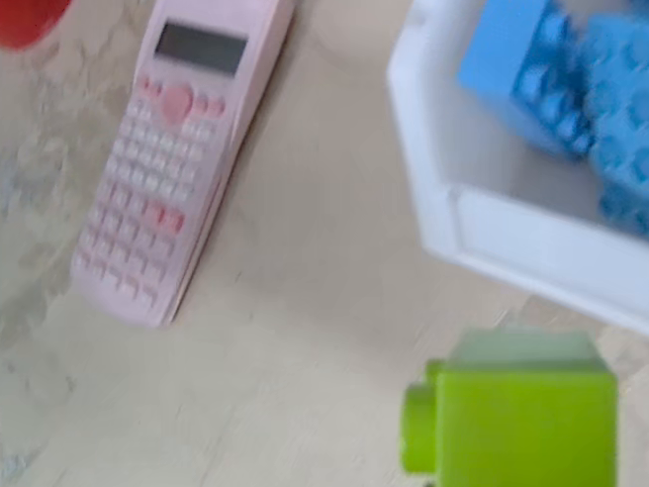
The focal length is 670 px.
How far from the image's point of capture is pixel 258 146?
323 mm

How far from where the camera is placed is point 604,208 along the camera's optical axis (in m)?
0.197

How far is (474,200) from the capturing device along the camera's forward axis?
0.197 meters

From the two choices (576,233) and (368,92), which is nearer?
(576,233)

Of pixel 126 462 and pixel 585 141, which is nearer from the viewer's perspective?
pixel 585 141

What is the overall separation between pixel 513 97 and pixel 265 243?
0.157 meters

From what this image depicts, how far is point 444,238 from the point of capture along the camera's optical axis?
0.210 metres

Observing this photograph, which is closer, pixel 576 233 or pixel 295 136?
pixel 576 233

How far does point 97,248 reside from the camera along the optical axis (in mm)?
354

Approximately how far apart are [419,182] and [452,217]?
0.014 meters

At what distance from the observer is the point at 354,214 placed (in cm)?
28.1

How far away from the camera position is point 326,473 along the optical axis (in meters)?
0.265

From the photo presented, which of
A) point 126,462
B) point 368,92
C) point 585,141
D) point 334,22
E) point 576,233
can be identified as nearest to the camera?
point 576,233

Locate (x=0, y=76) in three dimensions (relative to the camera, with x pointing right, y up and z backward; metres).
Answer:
(-0.193, 0.101, -0.476)

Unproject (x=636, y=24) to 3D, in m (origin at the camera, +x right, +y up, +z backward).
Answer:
(0.083, 0.055, -0.161)

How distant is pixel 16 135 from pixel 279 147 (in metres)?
0.205

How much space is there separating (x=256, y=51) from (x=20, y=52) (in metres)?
0.221

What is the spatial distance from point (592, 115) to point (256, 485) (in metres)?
0.186

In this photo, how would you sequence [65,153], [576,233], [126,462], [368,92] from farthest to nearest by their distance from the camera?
[65,153] → [126,462] → [368,92] → [576,233]

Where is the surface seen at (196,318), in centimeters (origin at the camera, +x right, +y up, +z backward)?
(-5.1, -2.9, -32.5)

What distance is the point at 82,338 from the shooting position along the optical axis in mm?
369

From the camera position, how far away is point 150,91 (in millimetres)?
352

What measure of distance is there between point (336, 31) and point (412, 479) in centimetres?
18.2
